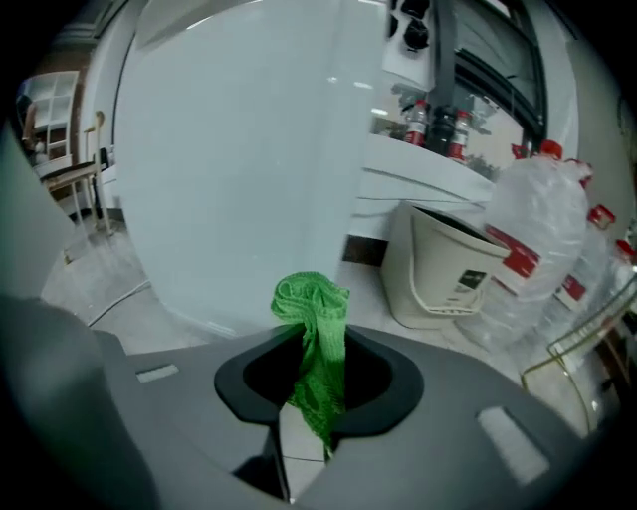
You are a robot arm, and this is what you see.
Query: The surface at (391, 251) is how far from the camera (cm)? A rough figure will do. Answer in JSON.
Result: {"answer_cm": 36}
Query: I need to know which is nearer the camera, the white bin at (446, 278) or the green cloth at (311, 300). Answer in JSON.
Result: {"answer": "green cloth"}
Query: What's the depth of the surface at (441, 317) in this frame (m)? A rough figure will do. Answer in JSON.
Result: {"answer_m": 0.23}
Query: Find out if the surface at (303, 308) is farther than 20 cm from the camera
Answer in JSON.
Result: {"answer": false}
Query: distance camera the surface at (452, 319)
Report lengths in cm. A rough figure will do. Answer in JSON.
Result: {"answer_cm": 24}
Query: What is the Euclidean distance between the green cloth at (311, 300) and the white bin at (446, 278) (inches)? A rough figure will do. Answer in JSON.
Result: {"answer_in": 9}
